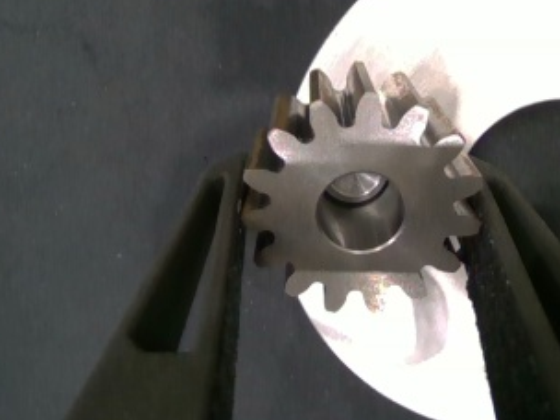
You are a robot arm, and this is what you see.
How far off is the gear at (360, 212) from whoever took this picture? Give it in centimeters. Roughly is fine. 12 cm
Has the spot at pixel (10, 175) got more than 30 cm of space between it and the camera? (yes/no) No
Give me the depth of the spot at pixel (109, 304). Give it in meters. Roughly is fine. 0.17 m
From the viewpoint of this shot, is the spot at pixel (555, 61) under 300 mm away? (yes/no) Yes
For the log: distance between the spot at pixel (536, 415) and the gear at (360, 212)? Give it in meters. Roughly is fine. 0.05 m
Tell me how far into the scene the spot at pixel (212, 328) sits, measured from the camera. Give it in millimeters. 81 mm
